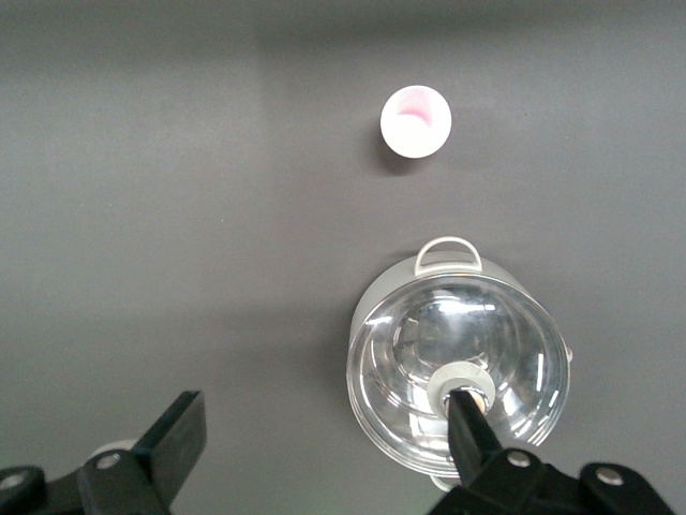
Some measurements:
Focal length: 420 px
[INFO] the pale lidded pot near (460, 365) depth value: 42.1 cm
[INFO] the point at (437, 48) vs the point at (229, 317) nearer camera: The point at (437, 48)
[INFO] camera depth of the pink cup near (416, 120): 52.4 cm
